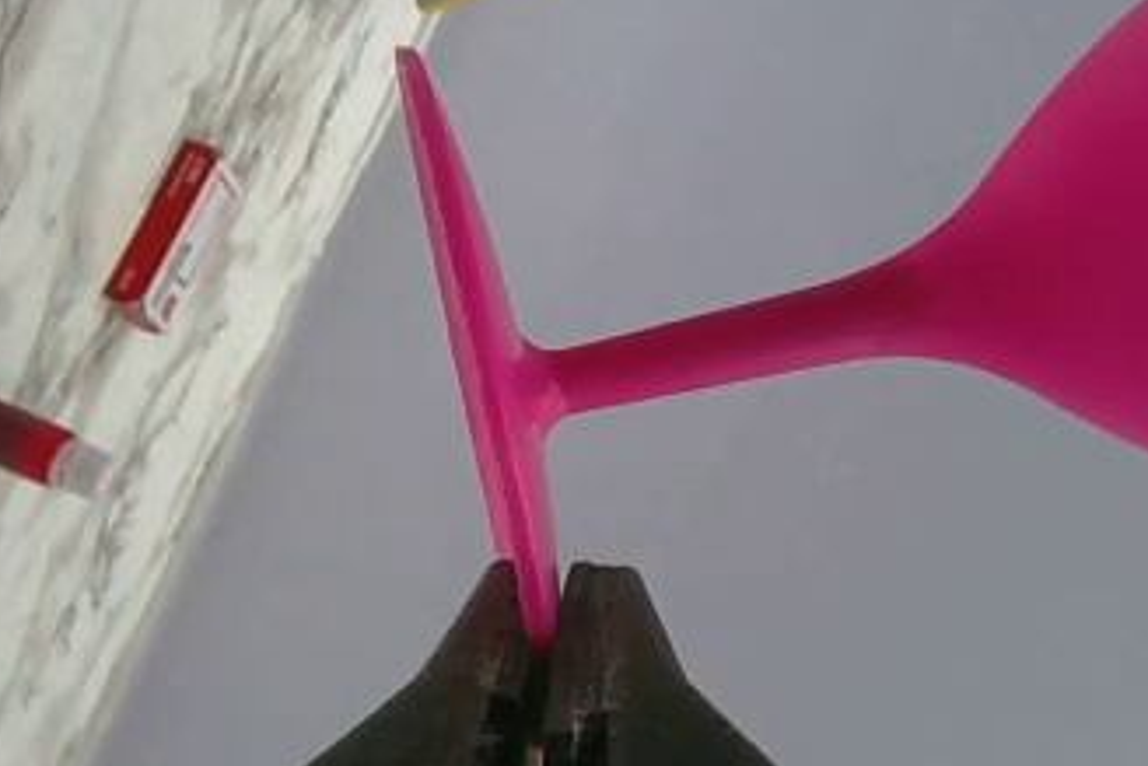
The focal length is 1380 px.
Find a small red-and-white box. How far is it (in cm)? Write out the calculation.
Pixel: (190, 211)
Opposite edges: (133, 320), (219, 156)
Size in pixels = √((219 - 133)² + (320 - 156)²) = 185 px
Real size ≈ 7.0 cm
Distance from the camera = focal length × real size / size in pixels = 1380 × 7.0 / 185 = 52.2 cm
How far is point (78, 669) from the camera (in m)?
0.66
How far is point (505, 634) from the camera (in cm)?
11.6
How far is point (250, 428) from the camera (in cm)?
76.4
